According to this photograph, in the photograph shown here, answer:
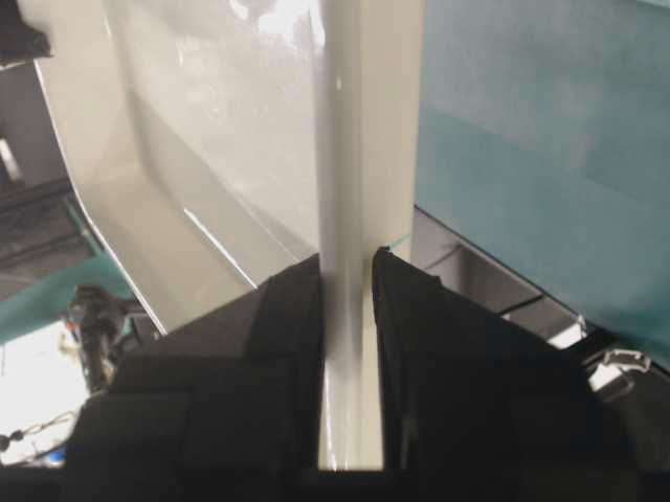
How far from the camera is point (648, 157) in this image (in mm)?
503

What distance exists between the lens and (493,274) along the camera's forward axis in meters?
0.752

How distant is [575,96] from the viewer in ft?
1.782

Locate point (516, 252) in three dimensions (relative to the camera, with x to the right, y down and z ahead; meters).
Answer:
(0.188, -0.008, 0.688)

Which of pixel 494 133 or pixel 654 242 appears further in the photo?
pixel 494 133

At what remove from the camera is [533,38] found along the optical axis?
0.558m

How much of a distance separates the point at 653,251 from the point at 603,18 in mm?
182

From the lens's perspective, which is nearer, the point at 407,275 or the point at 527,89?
the point at 407,275

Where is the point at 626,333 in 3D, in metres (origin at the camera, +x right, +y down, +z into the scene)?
(0.260, 0.064, 0.599)

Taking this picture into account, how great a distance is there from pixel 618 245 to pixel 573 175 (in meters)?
0.069

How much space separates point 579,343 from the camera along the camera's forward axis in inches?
25.85

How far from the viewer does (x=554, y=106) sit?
56.6 centimetres

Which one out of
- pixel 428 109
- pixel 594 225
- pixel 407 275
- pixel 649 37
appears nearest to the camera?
pixel 407 275

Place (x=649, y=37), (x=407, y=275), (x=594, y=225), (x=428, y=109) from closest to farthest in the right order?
(x=407, y=275) < (x=649, y=37) < (x=594, y=225) < (x=428, y=109)

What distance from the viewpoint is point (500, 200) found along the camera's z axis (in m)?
0.674

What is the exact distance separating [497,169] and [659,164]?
182 millimetres

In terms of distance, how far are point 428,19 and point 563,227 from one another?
0.243 metres

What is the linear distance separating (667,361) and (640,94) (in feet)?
0.762

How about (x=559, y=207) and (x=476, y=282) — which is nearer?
(x=559, y=207)

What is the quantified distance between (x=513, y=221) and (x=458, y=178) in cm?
8.5

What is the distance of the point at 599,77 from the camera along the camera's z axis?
1.693 feet

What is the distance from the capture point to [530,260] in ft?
2.214

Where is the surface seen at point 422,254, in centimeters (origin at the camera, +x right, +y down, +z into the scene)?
(11.7, -0.7, 86.8)
